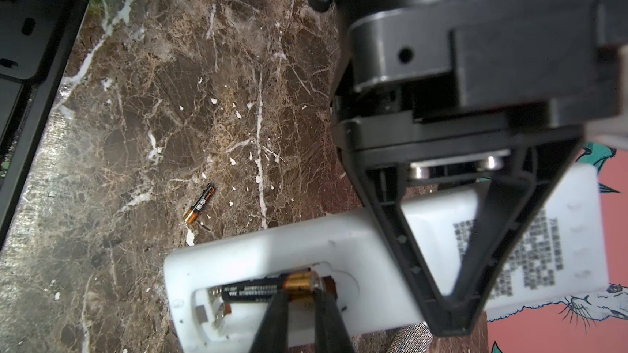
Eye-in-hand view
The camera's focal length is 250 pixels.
Query: How far must you still advance to be level with the open remote control at <240, 253> in millimeters? Number only.
Result: 16
Query: how much further does the gripper need to advance to be level with the battery at <255, 287>
Answer in millimeters. Number only.
Result: 9
Query: Give me the side offset to the battery at <255, 287>, measured from the fingertips. Answer in millimeters.
Result: 17 left
Query: Vertically, in the gripper's view, how far is the open remote control at <240, 253> from the jaws' center line in millimeters?
Result: 9 up
